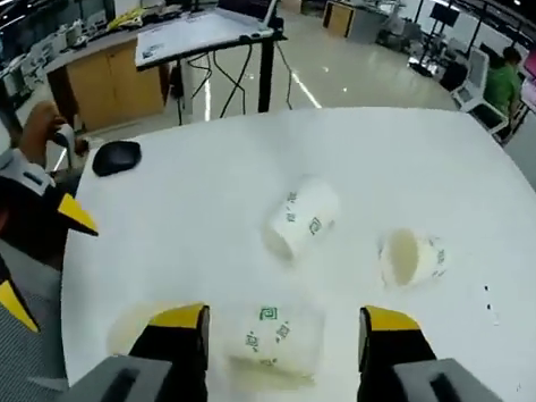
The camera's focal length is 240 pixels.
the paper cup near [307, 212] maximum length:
10.3 cm
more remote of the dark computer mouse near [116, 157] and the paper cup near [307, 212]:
the dark computer mouse
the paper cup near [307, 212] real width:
5.6 cm
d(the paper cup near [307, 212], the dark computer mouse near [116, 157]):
32.7 cm
